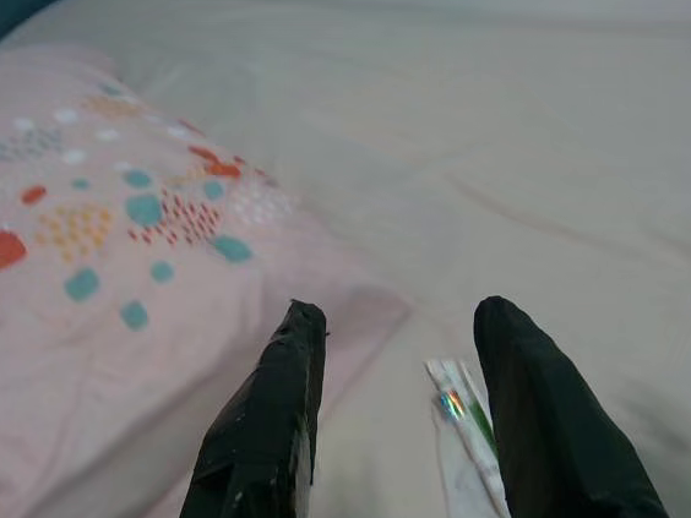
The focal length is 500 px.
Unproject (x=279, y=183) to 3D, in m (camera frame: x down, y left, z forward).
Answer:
(-0.093, 0.080, 0.617)

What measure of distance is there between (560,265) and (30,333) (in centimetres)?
47.0

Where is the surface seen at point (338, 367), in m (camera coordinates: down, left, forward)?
(0.097, 0.006, 0.443)

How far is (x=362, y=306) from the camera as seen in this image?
1.443 ft

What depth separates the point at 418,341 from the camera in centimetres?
46.6

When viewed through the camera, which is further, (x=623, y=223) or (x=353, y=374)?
(x=623, y=223)

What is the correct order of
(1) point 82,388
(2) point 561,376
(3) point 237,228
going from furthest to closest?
(3) point 237,228, (1) point 82,388, (2) point 561,376

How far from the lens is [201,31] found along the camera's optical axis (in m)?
0.868

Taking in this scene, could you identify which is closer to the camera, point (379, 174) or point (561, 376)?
point (561, 376)

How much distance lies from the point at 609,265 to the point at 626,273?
18 mm

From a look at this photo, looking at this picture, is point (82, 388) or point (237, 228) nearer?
point (82, 388)

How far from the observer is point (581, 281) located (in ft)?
1.637

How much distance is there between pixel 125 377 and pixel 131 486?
0.248ft

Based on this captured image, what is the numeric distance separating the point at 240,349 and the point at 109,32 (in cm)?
77.8

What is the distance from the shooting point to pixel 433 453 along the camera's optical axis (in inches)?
15.78

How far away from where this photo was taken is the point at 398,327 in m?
0.476

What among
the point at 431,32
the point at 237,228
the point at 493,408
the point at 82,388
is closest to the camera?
the point at 493,408

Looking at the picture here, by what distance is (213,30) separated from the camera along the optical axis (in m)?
0.868

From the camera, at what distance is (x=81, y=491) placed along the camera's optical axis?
1.016 feet

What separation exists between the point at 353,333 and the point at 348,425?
0.079 meters

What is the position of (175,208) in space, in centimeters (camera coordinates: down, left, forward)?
(-3.9, 13.3, 39.6)

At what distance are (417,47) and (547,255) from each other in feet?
1.504

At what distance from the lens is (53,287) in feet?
1.160
